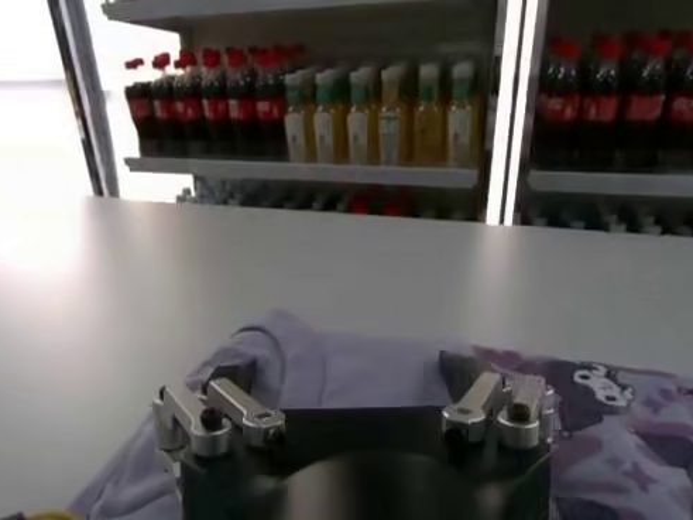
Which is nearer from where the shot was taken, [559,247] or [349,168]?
[559,247]

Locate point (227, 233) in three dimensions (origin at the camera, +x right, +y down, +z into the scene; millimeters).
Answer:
(-122, -27, 475)

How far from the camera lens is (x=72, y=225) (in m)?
0.510

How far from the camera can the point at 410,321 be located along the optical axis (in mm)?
311

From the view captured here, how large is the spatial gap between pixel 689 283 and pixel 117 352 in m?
0.412

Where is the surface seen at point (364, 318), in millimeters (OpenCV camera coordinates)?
(12, 40, 315)

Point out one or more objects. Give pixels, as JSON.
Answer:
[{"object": "shirt", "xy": [644, 426]}]

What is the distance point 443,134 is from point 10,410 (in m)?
0.895

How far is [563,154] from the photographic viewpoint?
92.6 centimetres

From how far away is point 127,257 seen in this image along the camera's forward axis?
422 millimetres

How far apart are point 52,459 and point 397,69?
949 millimetres

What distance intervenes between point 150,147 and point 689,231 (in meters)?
1.274

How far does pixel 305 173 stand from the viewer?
3.435 ft

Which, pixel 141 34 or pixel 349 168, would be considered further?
pixel 141 34

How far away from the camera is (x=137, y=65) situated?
3.677 ft

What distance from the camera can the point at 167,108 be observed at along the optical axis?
110.6 centimetres

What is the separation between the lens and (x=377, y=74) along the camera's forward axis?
1.013m

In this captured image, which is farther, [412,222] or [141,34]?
[141,34]
